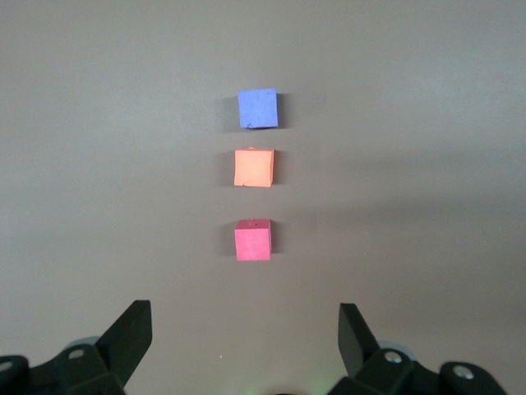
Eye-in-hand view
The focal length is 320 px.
is the red-pink cube at (252,232) over 4 in wide
Return JSON.
Answer:
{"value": false}
Would you mind estimating how wide the small matte orange foam cube at (255,164) is? [inches] Return JSON.
Answer:
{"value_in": 2.5}
How wide do my fingers need to spread to hold the purple-blue cube at (258,103)? [inches] Return JSON.
Answer:
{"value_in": 2.4}
